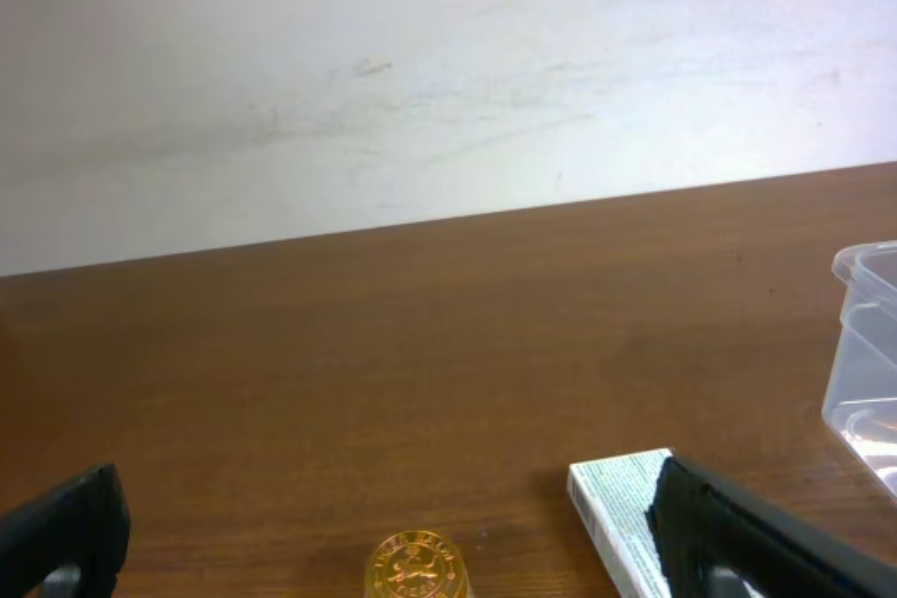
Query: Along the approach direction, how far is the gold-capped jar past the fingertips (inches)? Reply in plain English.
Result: Along the tool axis, the gold-capped jar sits beyond the tool tip by 2.7 inches.
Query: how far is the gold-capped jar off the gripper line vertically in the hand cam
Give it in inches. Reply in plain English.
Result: From the hand camera's perspective, the gold-capped jar is offset from the gripper centerline by 4.3 inches down.
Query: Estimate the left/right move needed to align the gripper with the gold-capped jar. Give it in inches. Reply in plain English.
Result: The sideways correction needed to align the end effector with the gold-capped jar is 0.3 inches to the right.
